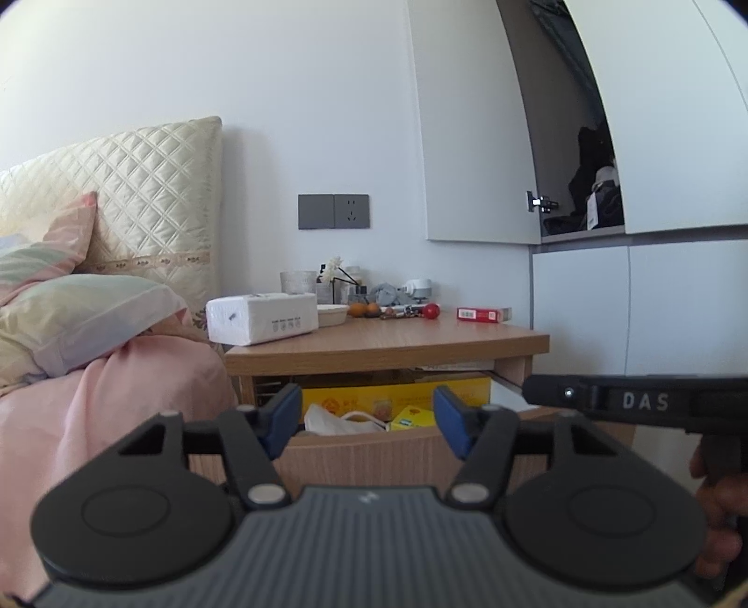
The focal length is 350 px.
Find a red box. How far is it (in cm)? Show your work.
Pixel: (481, 315)
Edges: (456, 314), (511, 315)
Span in the image = sqrt((511 - 456)^2 + (315 - 314)^2) = 55 px
Actual span: about 9.5 cm
Depth = focal length * actual span / span in the image = 350 * 9.5 / 55 = 60.5 cm
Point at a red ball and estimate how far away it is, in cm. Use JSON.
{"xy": [429, 311], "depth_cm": 62.1}
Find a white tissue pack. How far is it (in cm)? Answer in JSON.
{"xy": [263, 317], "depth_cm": 40.2}
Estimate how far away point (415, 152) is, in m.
0.820
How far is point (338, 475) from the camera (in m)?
0.202
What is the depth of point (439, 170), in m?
0.814
